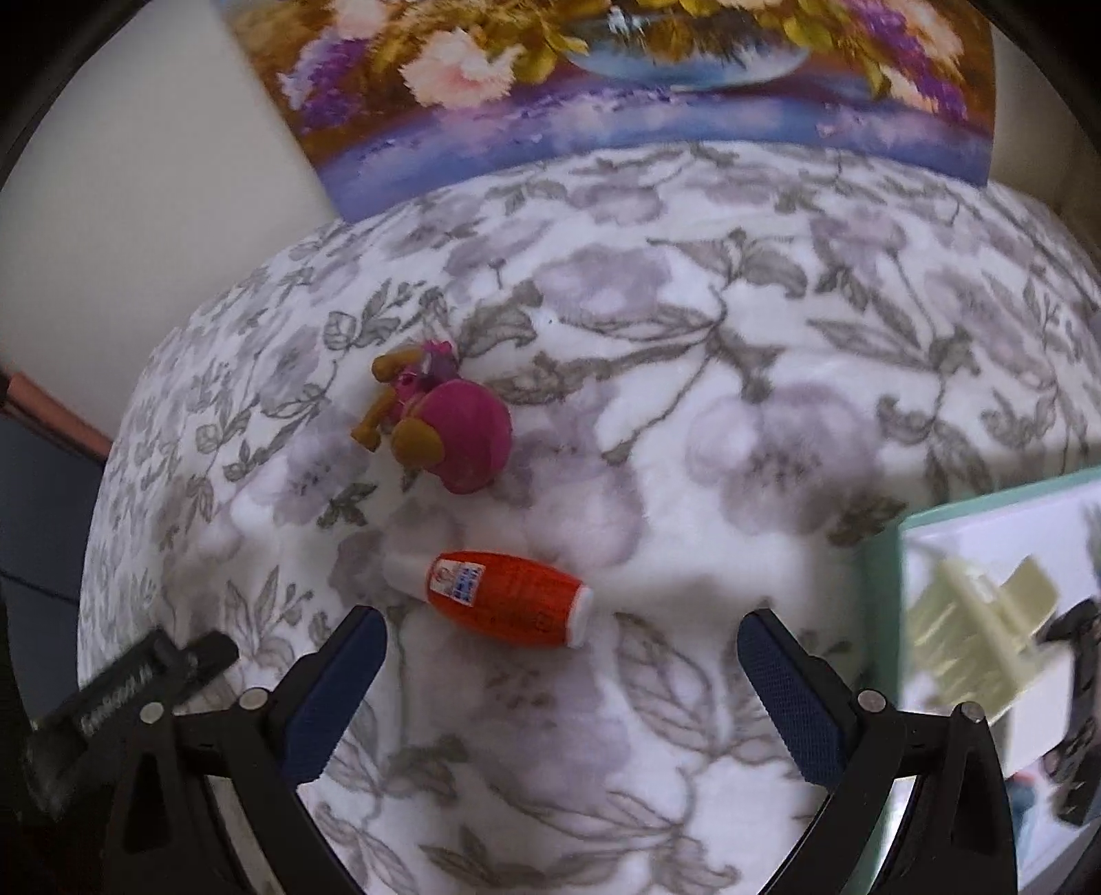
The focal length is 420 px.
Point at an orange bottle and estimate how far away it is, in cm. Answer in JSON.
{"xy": [513, 596], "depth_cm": 12.3}
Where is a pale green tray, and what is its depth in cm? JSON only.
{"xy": [888, 565], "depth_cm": 9.2}
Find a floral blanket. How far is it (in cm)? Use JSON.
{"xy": [723, 427], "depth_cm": 14.2}
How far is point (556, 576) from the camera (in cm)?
12.6
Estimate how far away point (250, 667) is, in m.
0.161
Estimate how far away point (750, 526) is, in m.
0.130
